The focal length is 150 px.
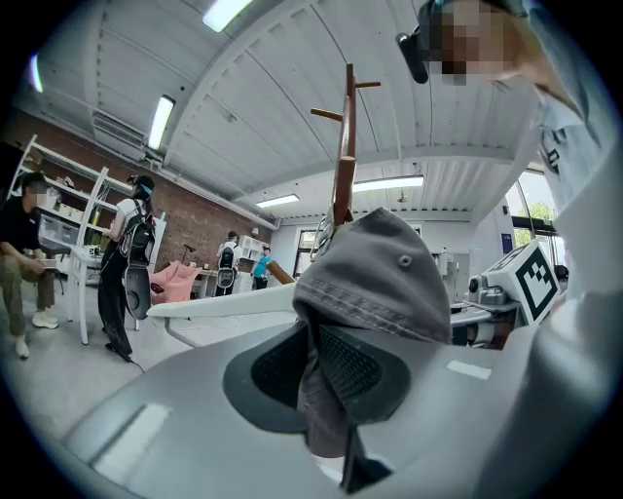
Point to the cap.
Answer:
(378, 281)

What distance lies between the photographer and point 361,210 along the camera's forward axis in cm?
358.4

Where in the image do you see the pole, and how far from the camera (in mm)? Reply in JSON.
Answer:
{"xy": [344, 167], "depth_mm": 132}

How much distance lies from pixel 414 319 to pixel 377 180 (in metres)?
2.306

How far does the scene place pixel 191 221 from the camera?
3.007 metres

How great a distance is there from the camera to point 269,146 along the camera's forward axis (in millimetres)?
2021

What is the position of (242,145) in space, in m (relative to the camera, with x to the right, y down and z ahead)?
(-1.129, -1.707, 2.004)

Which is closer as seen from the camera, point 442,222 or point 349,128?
point 349,128

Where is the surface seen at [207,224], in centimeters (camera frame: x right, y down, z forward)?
(-272.8, -64.4, 338.7)

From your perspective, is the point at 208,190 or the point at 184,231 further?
the point at 208,190

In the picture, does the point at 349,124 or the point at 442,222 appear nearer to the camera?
the point at 349,124

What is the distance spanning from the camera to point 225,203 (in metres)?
3.526

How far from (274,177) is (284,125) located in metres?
1.321

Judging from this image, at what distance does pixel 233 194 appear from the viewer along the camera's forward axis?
12.092 ft

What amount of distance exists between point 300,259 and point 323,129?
3.413m

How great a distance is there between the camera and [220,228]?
370.5 centimetres

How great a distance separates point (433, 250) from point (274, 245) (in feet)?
14.735

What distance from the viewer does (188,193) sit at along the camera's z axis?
2859mm

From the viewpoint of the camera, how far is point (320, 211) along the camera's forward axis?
398.2cm
